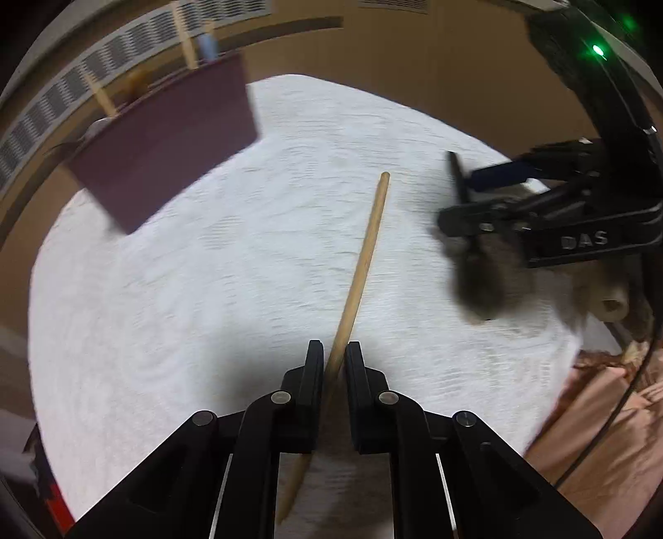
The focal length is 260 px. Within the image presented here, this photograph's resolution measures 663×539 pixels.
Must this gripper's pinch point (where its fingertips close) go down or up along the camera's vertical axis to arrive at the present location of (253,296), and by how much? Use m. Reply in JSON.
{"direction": "up", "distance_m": 0.025}

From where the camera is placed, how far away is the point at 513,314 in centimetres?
13.3

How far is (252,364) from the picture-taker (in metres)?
0.13

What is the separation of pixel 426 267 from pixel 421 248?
1.4cm

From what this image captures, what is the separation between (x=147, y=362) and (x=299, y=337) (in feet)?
0.36

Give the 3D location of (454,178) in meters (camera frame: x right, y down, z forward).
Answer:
(0.104, -0.087, 0.188)

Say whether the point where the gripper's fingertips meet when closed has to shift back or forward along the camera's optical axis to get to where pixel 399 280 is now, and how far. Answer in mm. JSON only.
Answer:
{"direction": "forward", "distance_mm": 20}

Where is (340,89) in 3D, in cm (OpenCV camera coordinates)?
(1.2, -27.9, 29.7)

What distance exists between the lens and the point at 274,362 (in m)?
0.13

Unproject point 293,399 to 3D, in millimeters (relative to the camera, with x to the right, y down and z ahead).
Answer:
(-13, 39, 77)

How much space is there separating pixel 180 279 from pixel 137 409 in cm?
10.0

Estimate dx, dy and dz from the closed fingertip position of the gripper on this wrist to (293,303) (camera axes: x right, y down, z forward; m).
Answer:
(-0.023, -0.021, 0.018)

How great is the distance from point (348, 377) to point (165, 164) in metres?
0.23

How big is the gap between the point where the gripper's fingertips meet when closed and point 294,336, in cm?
2.2

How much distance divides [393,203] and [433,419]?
15.2cm

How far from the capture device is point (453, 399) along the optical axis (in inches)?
4.48

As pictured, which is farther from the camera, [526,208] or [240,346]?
[240,346]

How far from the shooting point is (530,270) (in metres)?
0.15

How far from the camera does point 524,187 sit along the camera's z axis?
180 mm

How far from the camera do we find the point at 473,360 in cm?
12.3

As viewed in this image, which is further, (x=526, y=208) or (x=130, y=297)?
(x=130, y=297)

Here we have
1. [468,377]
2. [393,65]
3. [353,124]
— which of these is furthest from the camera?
[393,65]

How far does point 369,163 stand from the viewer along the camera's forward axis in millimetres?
205

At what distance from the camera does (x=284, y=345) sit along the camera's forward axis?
0.14 metres

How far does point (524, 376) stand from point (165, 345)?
0.23 m

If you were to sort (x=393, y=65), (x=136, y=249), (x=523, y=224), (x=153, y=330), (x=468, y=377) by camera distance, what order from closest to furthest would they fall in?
(x=523, y=224) → (x=468, y=377) → (x=153, y=330) → (x=136, y=249) → (x=393, y=65)

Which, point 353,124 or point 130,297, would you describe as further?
point 353,124
